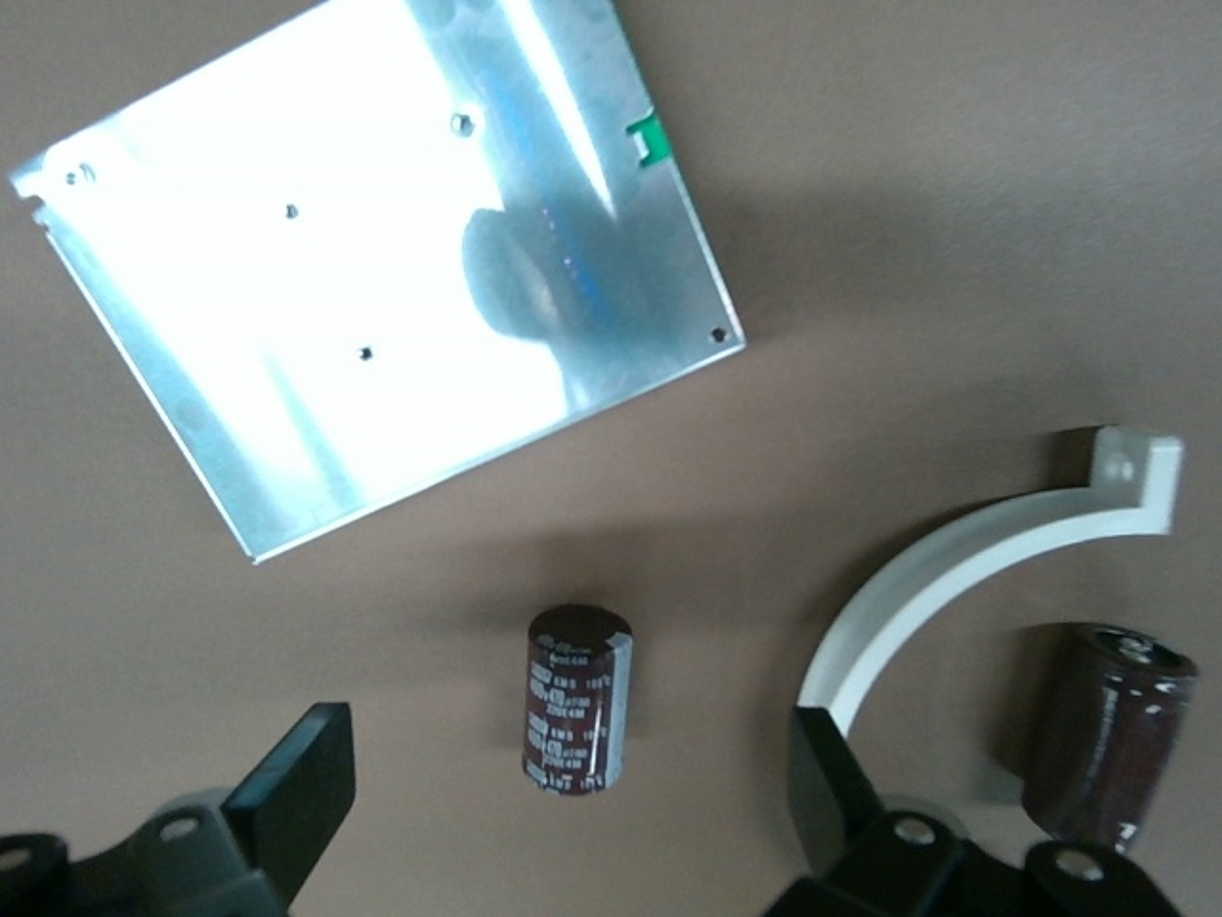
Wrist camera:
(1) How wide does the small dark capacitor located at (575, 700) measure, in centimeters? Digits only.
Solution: 2.8
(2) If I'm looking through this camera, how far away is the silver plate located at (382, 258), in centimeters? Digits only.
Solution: 16.0
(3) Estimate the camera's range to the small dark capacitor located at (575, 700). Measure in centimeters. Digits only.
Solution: 20.1
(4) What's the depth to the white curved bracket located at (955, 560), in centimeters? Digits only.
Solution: 19.8
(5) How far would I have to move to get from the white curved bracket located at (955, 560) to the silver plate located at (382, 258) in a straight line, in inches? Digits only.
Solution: 6.4
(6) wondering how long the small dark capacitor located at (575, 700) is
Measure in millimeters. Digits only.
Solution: 53
